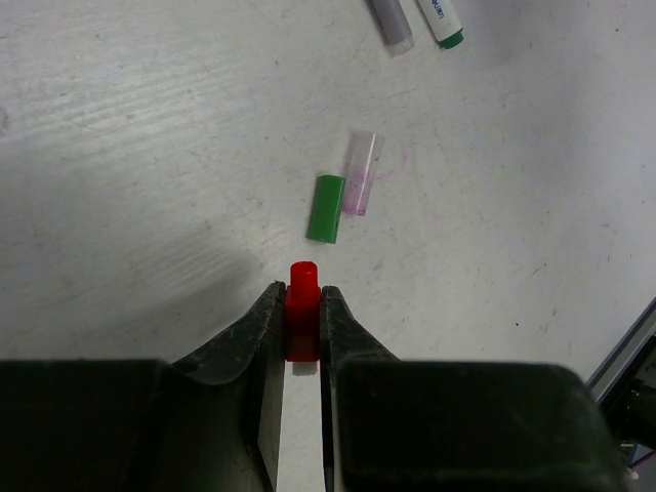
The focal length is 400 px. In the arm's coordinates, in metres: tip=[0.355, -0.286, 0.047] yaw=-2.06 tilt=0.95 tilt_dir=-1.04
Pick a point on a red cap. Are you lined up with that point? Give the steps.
Red cap: pixel (303, 291)
Going straight down, the gripper lands at: (264, 280)
Error right in the image ≈ -0.006 m (as if seen from straight overhead; perspective puts the point's pixel right of the landing spot)
Error up in the image ≈ 0.003 m
Image right, in the arm's axes = (cos(yaw), sin(yaw)) = (cos(-2.06), sin(-2.06)) = (-0.470, -0.883)
Image up, in the arm's axes = (-sin(yaw), cos(yaw)) = (0.883, -0.470)
Move = error right · image right + error up · image up = -0.006 · (-0.470, -0.883) + 0.003 · (0.883, -0.470) = (0.005, 0.004) m
Target = tip + move = (0.355, -0.286) + (0.005, 0.004) = (0.360, -0.282) m
Distance to move = √(0.005² + 0.004²) = 0.006 m
Lined up (within 0.02 m)? 0.006 < 0.02, so yes
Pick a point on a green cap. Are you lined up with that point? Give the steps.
Green cap: pixel (329, 194)
Going straight down, the gripper lands at: (264, 280)
Error right in the image ≈ 0.029 m
Error up in the image ≈ 0.037 m
Image right, in the arm's axes = (cos(yaw), sin(yaw)) = (cos(-2.06), sin(-2.06)) = (-0.470, -0.883)
Image up, in the arm's axes = (-sin(yaw), cos(yaw)) = (0.883, -0.470)
Move = error right · image right + error up · image up = 0.029 · (-0.470, -0.883) + 0.037 · (0.883, -0.470) = (0.019, -0.043) m
Target = tip + move = (0.355, -0.286) + (0.019, -0.043) = (0.374, -0.329) m
Distance to move = √(0.019² + (-0.043)²) = 0.047 m
Lined up (within 0.02 m)? 0.047 ≥ 0.02, so no
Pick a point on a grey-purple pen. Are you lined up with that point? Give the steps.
Grey-purple pen: pixel (400, 38)
Going straight down, the gripper lands at: (264, 280)
Error right in the image ≈ 0.068 m
Error up in the image ≈ 0.112 m
Image right, in the arm's axes = (cos(yaw), sin(yaw)) = (cos(-2.06), sin(-2.06)) = (-0.470, -0.883)
Image up, in the arm's axes = (-sin(yaw), cos(yaw)) = (0.883, -0.470)
Move = error right · image right + error up · image up = 0.068 · (-0.470, -0.883) + 0.112 · (0.883, -0.470) = (0.067, -0.113) m
Target = tip + move = (0.355, -0.286) + (0.067, -0.113) = (0.422, -0.399) m
Distance to move = √(0.067² + (-0.113)²) = 0.131 m
Lined up (within 0.02 m)? 0.131 ≥ 0.02, so no
